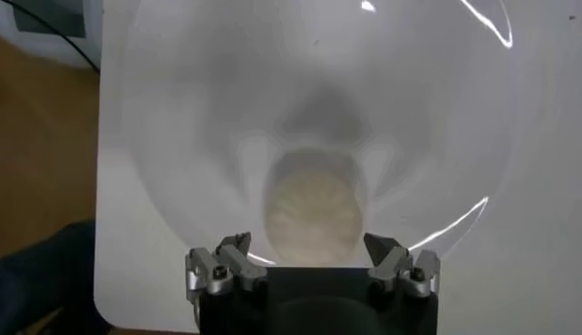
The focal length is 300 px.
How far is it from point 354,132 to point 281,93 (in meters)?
0.07

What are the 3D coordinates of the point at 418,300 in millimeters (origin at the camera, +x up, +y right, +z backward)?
(-63, 61, -146)

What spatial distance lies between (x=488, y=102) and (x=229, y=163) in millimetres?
227

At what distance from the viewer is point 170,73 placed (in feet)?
0.79

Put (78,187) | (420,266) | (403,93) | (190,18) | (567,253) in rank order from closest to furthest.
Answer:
(420,266)
(190,18)
(403,93)
(567,253)
(78,187)

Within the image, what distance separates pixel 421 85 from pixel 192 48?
193 millimetres

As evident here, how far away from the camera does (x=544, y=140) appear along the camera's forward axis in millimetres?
272

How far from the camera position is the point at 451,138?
263mm

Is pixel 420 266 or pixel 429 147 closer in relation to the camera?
pixel 420 266

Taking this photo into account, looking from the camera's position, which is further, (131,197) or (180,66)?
(131,197)

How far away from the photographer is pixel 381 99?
0.26 metres

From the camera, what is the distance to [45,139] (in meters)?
0.98

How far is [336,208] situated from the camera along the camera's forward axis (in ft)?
0.80

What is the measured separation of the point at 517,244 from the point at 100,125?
39.2 centimetres

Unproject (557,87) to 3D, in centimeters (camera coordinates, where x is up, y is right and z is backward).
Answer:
(7.4, 23.5, -26.7)

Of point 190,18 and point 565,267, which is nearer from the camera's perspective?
point 190,18

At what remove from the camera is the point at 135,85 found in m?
0.23

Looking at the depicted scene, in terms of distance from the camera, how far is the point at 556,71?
26.5 centimetres

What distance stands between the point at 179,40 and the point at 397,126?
19.4cm

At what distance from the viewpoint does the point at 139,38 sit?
0.746 feet

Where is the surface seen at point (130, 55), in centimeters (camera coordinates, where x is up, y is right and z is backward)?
(8.8, -12.5, -22.8)

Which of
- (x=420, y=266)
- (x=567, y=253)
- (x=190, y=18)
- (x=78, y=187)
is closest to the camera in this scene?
(x=420, y=266)

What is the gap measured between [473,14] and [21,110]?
1.27 m
